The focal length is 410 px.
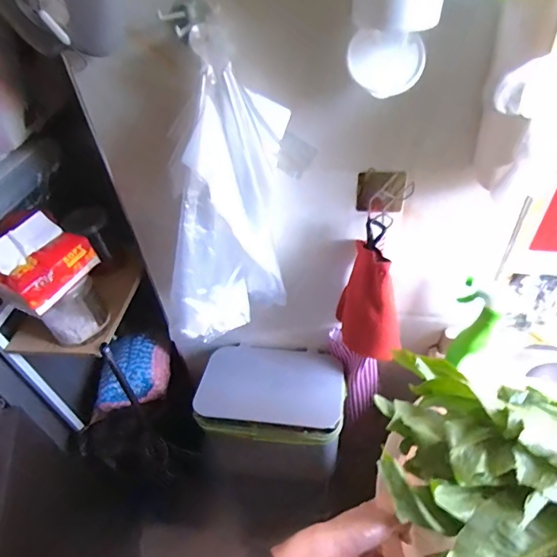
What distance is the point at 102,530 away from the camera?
1.014 meters

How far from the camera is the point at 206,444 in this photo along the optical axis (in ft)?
3.494

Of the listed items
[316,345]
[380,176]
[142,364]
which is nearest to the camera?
[380,176]

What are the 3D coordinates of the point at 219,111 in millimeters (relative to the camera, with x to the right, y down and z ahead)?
(-70, -198, 486)

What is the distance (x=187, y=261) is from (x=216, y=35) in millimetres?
271

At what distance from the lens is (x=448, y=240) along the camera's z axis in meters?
0.638

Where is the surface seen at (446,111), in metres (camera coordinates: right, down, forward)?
(0.215, -0.213, 0.527)

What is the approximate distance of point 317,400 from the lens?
771 millimetres

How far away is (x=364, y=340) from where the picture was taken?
677 mm

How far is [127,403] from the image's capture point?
3.119ft

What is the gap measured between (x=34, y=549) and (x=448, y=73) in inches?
49.52

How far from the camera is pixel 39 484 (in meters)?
0.934

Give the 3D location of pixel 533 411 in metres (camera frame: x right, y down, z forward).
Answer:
(0.248, 0.129, 0.399)

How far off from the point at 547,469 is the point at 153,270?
649 millimetres

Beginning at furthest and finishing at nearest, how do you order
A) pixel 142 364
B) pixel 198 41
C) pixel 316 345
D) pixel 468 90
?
pixel 142 364, pixel 316 345, pixel 468 90, pixel 198 41

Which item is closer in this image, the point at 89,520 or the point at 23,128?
the point at 23,128

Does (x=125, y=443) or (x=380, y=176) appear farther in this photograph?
(x=125, y=443)

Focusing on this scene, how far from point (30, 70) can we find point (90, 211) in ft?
0.822

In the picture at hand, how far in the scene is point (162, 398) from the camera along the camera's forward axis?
97.9 cm

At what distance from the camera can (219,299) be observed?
2.125 ft

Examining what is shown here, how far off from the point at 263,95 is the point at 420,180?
0.248 meters

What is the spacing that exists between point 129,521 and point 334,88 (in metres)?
1.091

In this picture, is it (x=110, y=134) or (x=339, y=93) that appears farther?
(x=110, y=134)
